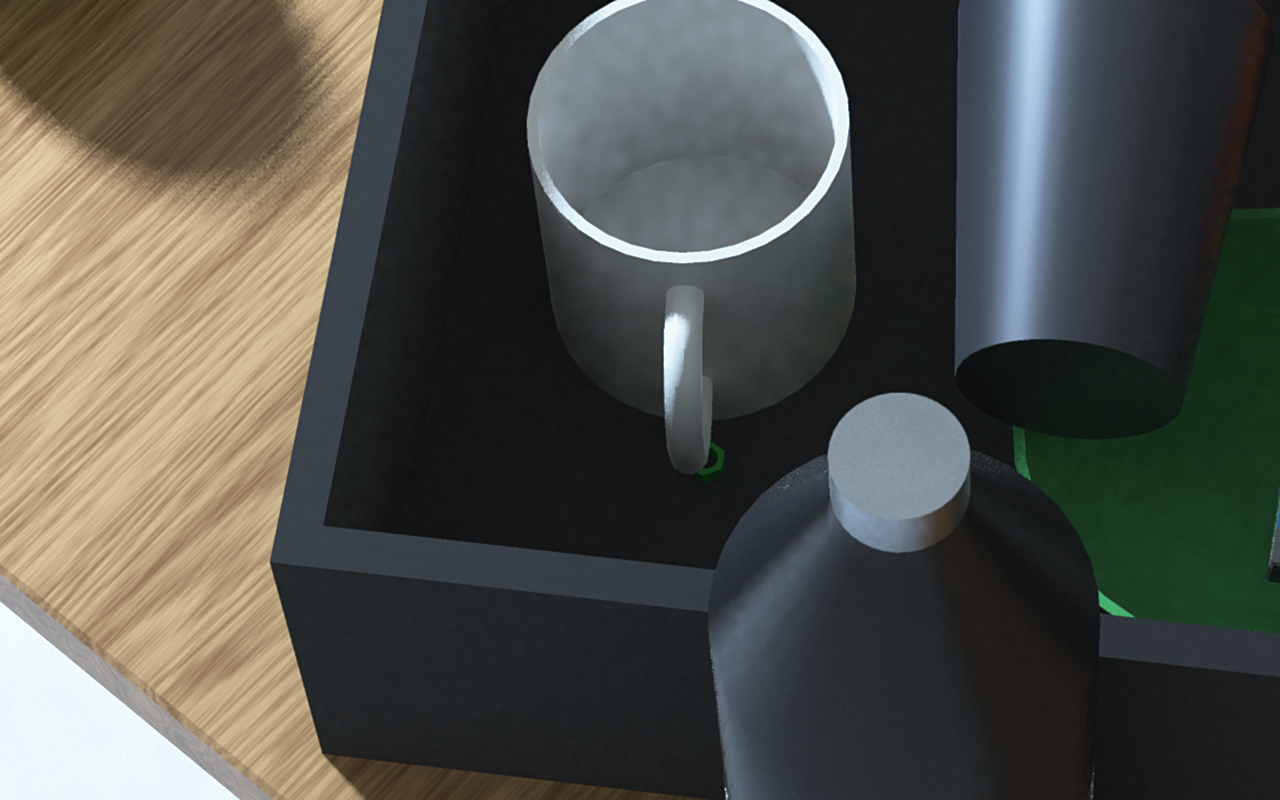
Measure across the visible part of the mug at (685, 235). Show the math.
Real span ≈ 8.5 cm
Endpoints: (543, 241), (853, 228)
Span in the image = √((853 - 543)² + (241 - 228)²) = 310 px
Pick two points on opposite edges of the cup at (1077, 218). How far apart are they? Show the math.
Real span ≈ 7.1 cm
Endpoints: (956, 217), (1229, 220)
Span in the image = √((1229 - 956)² + (220 - 217)²) = 273 px
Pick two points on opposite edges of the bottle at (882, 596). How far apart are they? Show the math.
Real span ≈ 8.7 cm
Endpoints: (710, 596), (1098, 596)
Span in the image = 1098 - 710 = 388 px
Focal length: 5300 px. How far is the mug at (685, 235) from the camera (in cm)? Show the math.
Depth = focal length · real span / span in the image = 5300 · 8.5 / 310 = 145.3 cm
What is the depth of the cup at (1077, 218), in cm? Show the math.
Depth = focal length · real span / span in the image = 5300 · 7.1 / 273 = 137.8 cm
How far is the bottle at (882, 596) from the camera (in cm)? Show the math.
Depth = focal length · real span / span in the image = 5300 · 8.7 / 388 = 118.8 cm
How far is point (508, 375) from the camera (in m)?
1.483
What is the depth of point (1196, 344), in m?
1.379
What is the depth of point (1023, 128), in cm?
137.7
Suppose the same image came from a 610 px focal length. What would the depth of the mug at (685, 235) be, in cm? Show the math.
Depth = focal length · real span / span in the image = 610 · 8.5 / 310 = 16.7 cm
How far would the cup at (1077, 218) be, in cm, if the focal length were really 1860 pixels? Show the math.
Depth = focal length · real span / span in the image = 1860 · 7.1 / 273 = 48.4 cm
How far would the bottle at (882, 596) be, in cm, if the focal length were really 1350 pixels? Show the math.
Depth = focal length · real span / span in the image = 1350 · 8.7 / 388 = 30.3 cm
